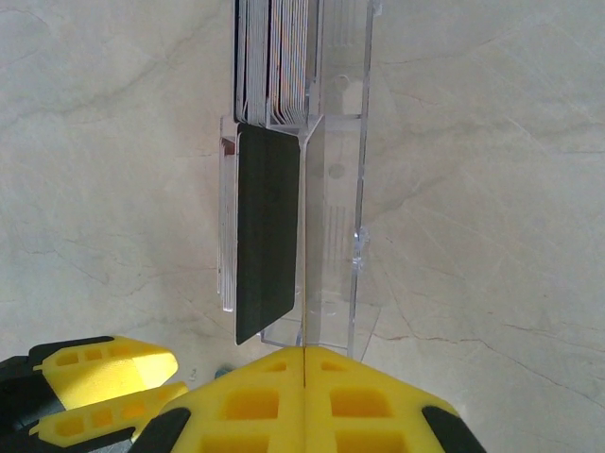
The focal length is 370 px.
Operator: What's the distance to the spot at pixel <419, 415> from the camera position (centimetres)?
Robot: 6.0
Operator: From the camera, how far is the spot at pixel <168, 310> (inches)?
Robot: 11.2
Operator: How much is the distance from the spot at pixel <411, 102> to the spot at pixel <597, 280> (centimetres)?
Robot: 13.6
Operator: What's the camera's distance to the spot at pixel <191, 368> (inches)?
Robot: 11.2
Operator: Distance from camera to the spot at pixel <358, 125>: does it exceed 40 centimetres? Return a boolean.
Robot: false
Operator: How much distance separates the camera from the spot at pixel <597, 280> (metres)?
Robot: 0.191
